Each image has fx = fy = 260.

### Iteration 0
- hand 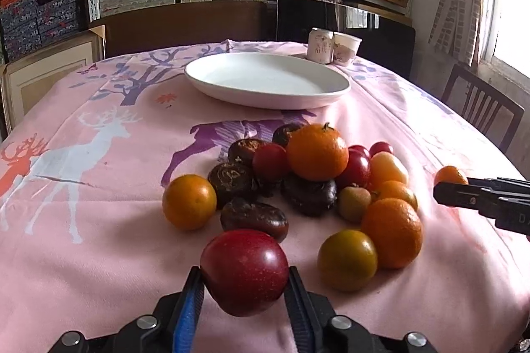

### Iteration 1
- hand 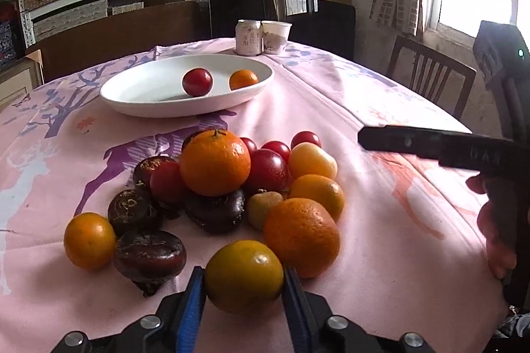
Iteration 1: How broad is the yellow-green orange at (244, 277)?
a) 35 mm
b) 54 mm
a
